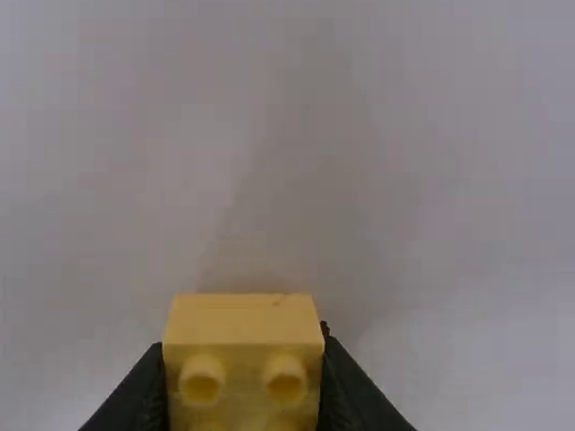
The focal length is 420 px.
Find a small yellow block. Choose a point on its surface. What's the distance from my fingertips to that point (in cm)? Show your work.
Where the fingertips would meet: pixel (243, 362), depth: about 9.5 cm
Small yellow block: pixel (243, 353), depth: about 8.1 cm
Ahead = object depth - fingertip depth = 8.1 - 9.5 = -1.4 cm
Right of the fingertips: about 0.0 cm
Down from the fingertips: about -0.7 cm
Distance = sqrt(ahead^2 + right^2 + down^2) = sqrt((-1.4)^2 + 0.0^2 + (-0.7)^2) = 1.6 cm
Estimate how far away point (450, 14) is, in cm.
8.6
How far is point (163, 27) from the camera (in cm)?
9.2
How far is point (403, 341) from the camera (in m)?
0.104
